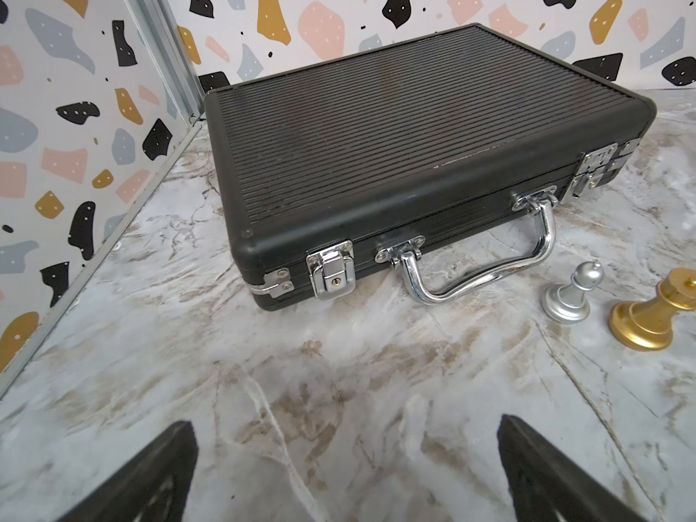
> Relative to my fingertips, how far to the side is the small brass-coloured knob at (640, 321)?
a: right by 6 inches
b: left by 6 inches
a
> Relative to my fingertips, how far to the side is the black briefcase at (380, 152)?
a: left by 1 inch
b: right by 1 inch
b
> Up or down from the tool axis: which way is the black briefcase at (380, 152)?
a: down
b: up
b
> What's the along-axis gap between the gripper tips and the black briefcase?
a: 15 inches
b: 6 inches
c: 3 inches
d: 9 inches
b
